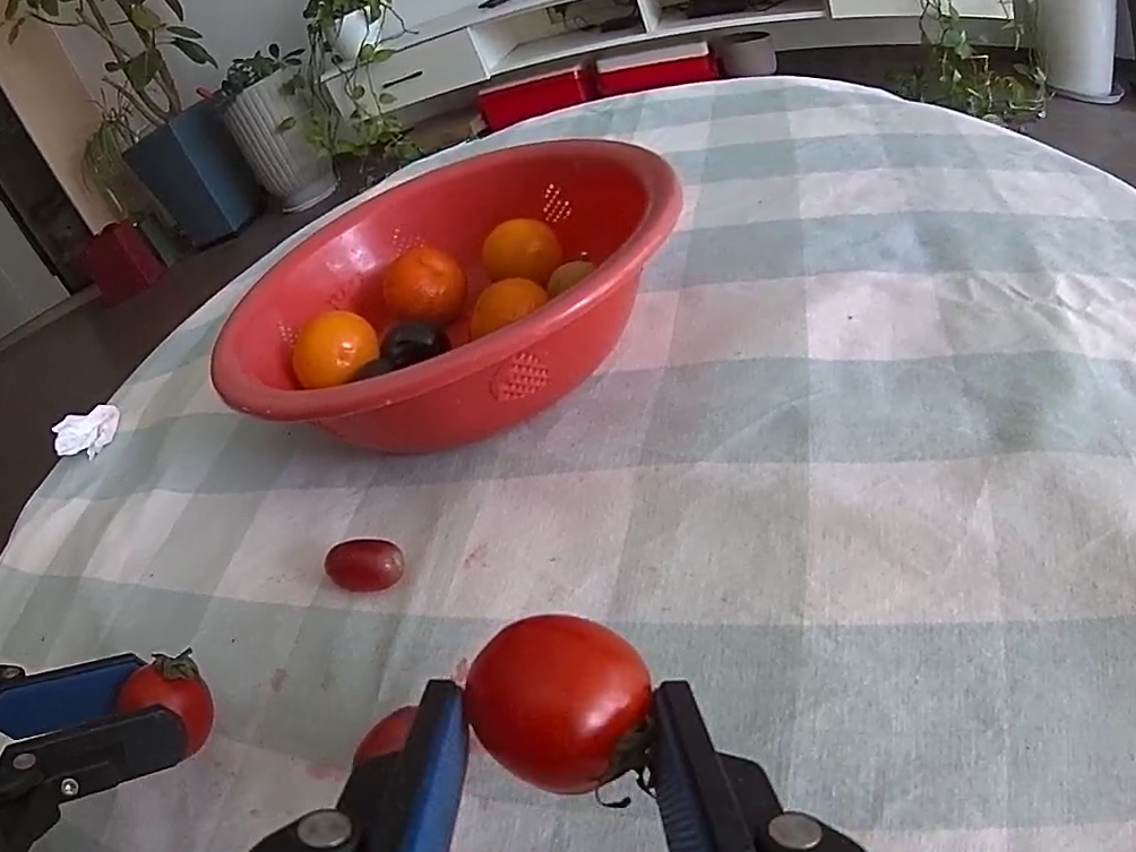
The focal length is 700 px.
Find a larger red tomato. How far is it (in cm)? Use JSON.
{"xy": [554, 691], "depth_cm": 11.2}
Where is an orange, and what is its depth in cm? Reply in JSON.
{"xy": [335, 344], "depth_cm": 26.7}
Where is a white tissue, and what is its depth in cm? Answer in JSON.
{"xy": [84, 431], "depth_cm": 36.4}
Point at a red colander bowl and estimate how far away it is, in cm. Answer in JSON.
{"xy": [611, 201], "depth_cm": 27.5}
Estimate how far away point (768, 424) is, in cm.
21.5
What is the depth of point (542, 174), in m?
0.301
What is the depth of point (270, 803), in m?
0.185
